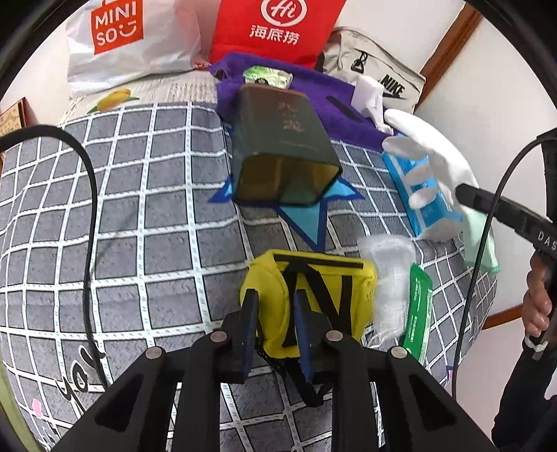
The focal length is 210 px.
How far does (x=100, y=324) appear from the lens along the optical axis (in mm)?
105

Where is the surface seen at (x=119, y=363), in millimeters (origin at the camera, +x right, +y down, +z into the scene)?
(-106, 84, 99)

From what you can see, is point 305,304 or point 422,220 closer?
point 305,304

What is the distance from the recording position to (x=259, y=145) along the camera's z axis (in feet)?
0.447

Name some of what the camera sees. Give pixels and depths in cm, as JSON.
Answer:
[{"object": "checked bedspread", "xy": [139, 209], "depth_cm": 15.2}, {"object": "yellow pouch", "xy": [313, 278], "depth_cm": 14.0}, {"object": "white cloth", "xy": [428, 153], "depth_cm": 13.1}]

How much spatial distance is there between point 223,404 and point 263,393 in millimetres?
30

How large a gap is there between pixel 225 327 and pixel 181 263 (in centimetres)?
7.7

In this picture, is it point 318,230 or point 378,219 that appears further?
point 378,219

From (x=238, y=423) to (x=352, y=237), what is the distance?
0.188m

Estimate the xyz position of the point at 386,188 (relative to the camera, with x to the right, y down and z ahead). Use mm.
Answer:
(158, -76, 268)

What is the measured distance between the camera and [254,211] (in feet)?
0.607

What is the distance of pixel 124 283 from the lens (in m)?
0.124

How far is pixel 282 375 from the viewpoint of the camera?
130mm

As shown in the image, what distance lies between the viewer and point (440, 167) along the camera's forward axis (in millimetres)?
133

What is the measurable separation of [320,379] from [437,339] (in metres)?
0.229

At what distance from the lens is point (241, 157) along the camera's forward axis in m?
0.142

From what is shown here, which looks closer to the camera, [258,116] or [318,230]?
[258,116]

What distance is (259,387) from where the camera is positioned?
0.404 ft
